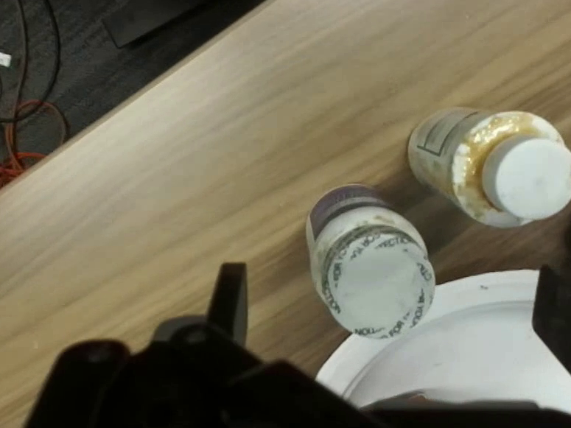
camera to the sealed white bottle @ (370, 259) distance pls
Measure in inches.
That's 7.5 inches.
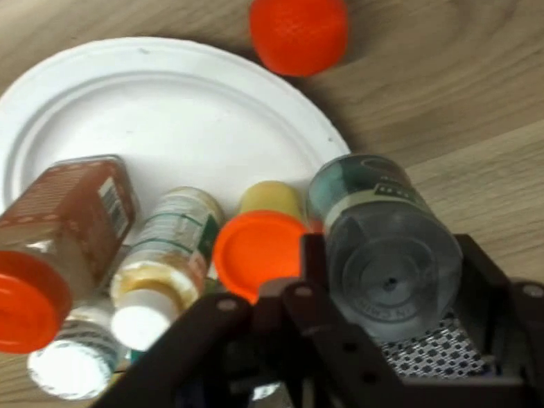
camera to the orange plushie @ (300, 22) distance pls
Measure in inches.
That's 8.0 inches.
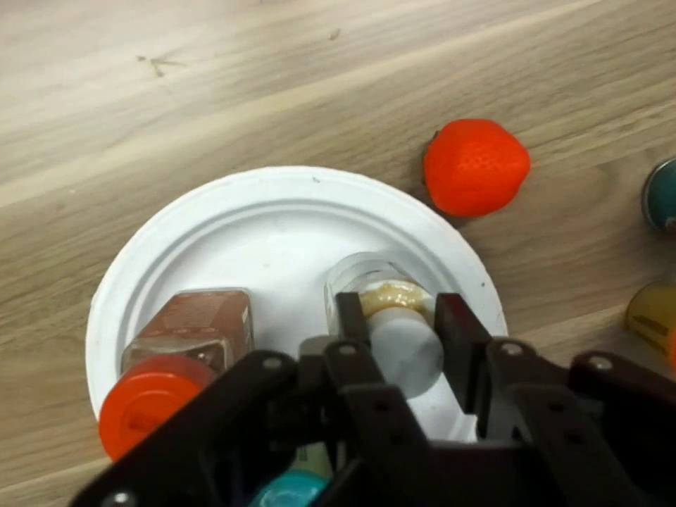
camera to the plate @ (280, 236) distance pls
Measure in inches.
That's 10.6 inches.
